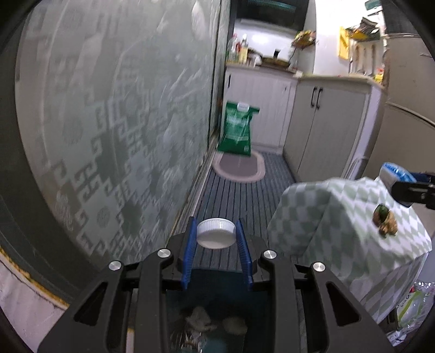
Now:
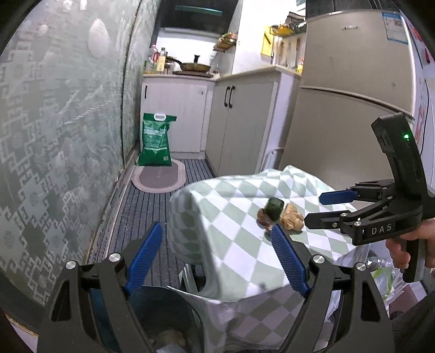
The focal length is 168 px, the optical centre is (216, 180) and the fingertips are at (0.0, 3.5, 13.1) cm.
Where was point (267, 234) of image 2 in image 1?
[380, 232]
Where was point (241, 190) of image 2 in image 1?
[360, 194]
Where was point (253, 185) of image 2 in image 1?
[366, 191]
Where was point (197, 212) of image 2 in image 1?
[339, 208]
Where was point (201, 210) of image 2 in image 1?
[344, 207]
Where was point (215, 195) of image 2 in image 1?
[345, 195]
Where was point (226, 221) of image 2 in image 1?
[359, 218]
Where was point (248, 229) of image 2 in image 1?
[370, 227]
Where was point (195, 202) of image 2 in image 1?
[337, 199]
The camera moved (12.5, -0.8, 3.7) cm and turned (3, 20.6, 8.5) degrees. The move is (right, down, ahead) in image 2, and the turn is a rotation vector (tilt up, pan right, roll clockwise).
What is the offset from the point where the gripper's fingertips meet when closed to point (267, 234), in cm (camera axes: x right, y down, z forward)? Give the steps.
In image 1: (380, 232)
Lens distortion: too large to triangulate
Depth by eye ≈ 18.3 cm
Right of the camera ≈ 6.1 cm
Down from the camera ≈ 6.3 cm
Offset = (right, down, depth) - fingertips = (6.1, 6.3, 18.3) - (0.0, 3.5, 13.1) = (6.1, 2.8, 5.2) cm
Between the fingers? no
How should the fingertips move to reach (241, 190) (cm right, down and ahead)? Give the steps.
In image 1: (360, 194)
Lens distortion: too large to triangulate
Depth by eye ≈ 25.0 cm
Right of the camera ≈ 3.9 cm
Down from the camera ≈ 1.5 cm
Offset = (right, down, depth) - fingertips = (3.9, 1.5, 25.0) - (0.0, 3.5, 13.1) = (3.9, -2.0, 11.9) cm
Between the fingers? no
